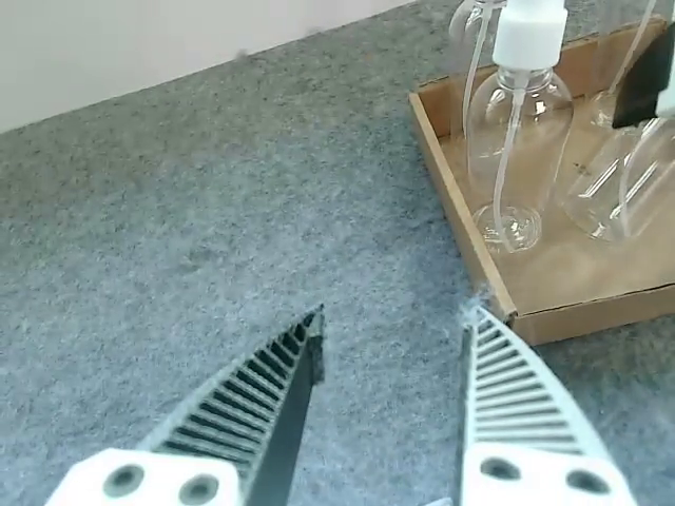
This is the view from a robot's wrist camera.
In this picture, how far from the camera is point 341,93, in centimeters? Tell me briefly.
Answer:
The distance between the lens and point 341,93 is 35.3 cm.
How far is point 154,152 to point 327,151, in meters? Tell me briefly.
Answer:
The real-world distance between point 154,152 and point 327,151 is approximately 0.137 m.
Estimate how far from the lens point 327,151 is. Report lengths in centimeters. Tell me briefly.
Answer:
The camera is separated from point 327,151 by 32.3 cm.
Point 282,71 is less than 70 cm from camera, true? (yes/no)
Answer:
yes
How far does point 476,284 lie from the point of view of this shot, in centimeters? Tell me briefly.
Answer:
The distance between the lens and point 476,284 is 23.9 cm.
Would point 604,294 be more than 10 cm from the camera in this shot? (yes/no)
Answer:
yes
